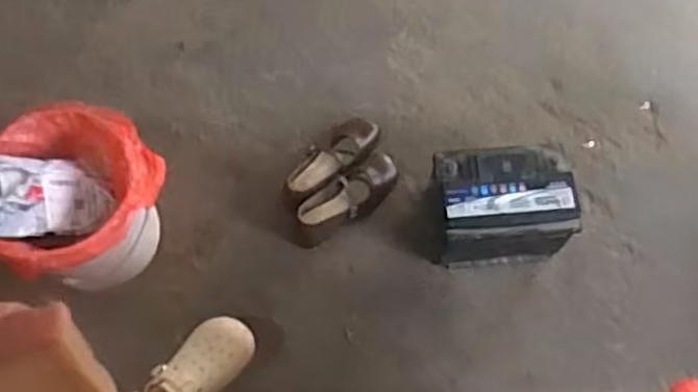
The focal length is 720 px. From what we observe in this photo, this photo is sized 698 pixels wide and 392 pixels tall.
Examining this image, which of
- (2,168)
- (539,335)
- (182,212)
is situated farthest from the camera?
(182,212)

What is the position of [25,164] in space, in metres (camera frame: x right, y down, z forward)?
(-0.521, -0.051, 1.160)

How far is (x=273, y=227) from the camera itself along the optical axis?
4.467ft

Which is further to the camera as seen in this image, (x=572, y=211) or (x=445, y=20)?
(x=445, y=20)

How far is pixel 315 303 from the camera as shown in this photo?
4.358ft

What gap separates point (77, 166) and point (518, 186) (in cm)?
75.2

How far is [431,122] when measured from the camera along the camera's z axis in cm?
147.3

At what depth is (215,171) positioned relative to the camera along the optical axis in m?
1.452

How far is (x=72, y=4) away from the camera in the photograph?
1646mm

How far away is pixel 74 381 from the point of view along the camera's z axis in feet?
1.057

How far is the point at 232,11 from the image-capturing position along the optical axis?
1567 mm

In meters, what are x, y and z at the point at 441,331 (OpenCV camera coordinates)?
(0.166, 0.244, 1.301)

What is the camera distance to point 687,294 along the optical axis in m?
1.269

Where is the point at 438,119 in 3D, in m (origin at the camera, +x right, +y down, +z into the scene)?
(0.182, -0.156, 1.472)

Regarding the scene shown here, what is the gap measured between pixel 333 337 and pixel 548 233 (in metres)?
0.423

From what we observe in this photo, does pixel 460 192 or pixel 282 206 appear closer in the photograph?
pixel 460 192

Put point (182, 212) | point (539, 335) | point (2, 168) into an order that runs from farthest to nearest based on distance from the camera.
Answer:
point (182, 212) → point (539, 335) → point (2, 168)

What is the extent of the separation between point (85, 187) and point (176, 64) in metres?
0.413

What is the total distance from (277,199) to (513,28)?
61.4 cm

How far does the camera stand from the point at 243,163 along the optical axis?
1452mm

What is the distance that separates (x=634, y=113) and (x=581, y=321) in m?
0.441

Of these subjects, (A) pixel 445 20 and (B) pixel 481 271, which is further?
(A) pixel 445 20

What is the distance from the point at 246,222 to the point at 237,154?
0.554 feet
